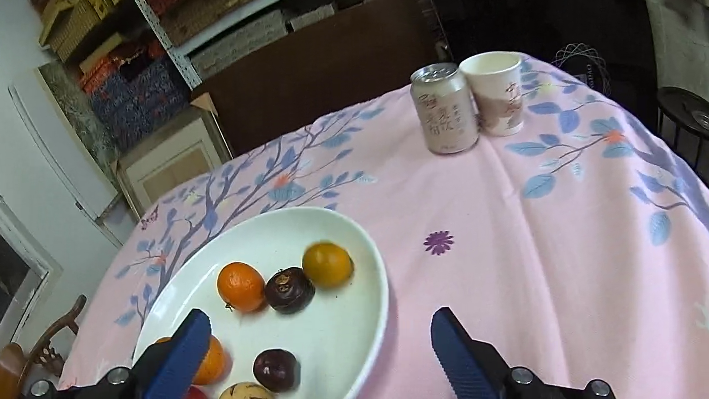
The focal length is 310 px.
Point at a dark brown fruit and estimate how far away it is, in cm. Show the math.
Pixel: (289, 290)
Edge pixels: (269, 305), (307, 278)
Span in pixels = √((307 - 269)² + (305 - 278)²) = 47 px
Physical span ≈ 3.9 cm
Distance = focal length · physical span / span in pixels = 310 · 3.9 / 47 = 25.7 cm
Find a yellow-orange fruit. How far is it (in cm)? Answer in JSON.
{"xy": [328, 262], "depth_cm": 23.6}
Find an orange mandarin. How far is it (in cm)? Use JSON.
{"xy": [241, 286], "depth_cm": 25.2}
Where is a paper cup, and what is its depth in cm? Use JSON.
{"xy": [496, 96], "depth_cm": 26.8}
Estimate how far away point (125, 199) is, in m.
1.363
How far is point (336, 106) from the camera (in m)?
1.026
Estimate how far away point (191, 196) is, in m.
0.555
